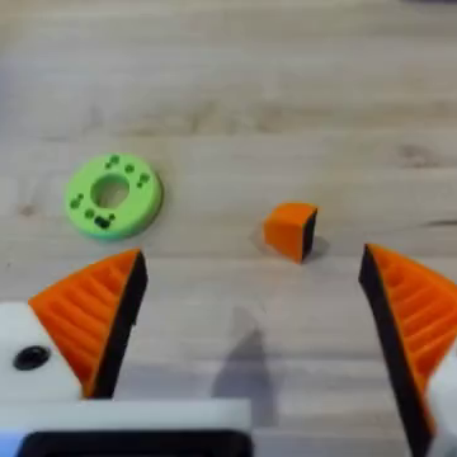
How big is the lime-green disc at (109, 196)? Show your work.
True size ≈ 9.2 cm
Endpoints: (66, 193), (162, 200)
Size in the image = √((162 − 66)² + (200 − 193)²) = 96 px
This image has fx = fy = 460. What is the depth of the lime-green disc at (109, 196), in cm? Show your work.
Distance from the camera = focal length × true size ÷ size in the image = 460 × 9.2 ÷ 96 = 44.1 cm
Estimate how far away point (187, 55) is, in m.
0.527
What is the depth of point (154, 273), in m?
0.424
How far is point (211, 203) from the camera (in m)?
0.448
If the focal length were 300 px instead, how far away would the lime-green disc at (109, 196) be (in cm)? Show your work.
Distance from the camera = focal length × true size ÷ size in the image = 300 × 9.2 ÷ 96 = 28.8 cm
